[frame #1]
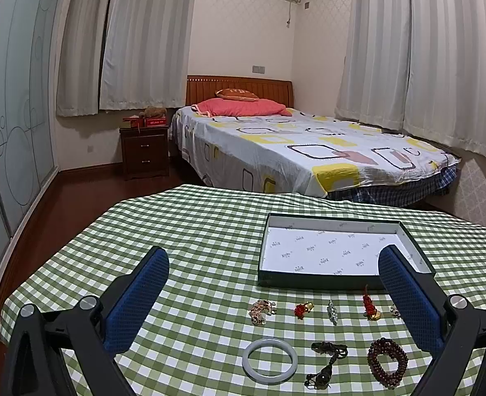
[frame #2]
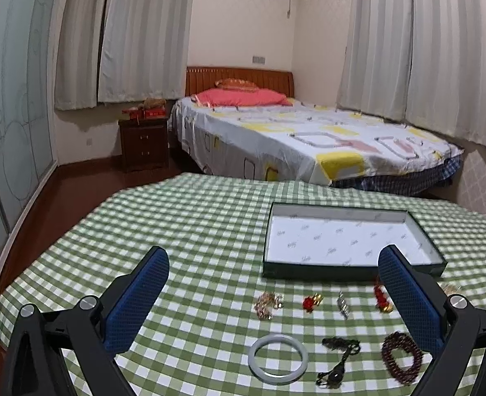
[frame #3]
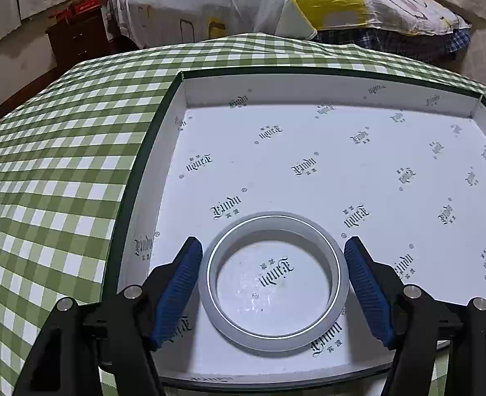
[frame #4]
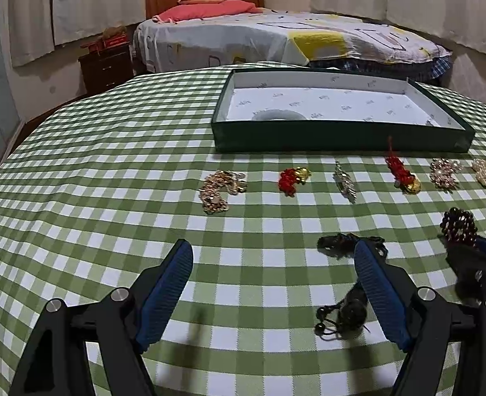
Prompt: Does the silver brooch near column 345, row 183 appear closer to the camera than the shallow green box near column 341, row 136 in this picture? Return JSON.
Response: {"answer": true}

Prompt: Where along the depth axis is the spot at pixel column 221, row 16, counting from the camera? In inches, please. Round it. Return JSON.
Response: {"answer_in": 67}

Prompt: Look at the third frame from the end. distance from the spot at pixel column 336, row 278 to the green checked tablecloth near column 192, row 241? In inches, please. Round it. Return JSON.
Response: {"answer_in": 11}

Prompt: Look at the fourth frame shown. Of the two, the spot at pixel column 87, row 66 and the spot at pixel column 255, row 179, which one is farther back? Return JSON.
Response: {"answer": "spot at pixel column 87, row 66"}

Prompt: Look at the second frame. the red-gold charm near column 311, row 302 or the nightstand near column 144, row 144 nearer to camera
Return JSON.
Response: {"answer": "red-gold charm"}

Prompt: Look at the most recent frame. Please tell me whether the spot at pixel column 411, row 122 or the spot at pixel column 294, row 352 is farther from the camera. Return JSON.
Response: {"answer": "spot at pixel column 411, row 122"}

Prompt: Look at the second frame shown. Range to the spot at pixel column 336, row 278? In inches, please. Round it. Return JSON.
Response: {"answer_in": 15}

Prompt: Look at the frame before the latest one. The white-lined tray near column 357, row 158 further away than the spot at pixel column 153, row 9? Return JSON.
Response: {"answer": false}

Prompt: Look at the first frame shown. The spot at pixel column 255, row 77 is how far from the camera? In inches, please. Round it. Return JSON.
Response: {"answer_in": 111}

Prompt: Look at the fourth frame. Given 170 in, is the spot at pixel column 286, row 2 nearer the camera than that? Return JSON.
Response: {"answer": true}

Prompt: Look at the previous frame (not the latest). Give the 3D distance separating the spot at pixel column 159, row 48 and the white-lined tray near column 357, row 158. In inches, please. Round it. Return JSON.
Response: {"answer_in": 14}

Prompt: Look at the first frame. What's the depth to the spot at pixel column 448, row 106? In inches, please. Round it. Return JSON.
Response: {"answer_in": 50}

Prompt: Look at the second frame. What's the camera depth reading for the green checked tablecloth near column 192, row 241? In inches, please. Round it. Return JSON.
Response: {"answer_in": 19}

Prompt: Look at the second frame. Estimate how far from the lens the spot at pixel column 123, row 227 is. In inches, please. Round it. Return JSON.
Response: {"answer_in": 20}

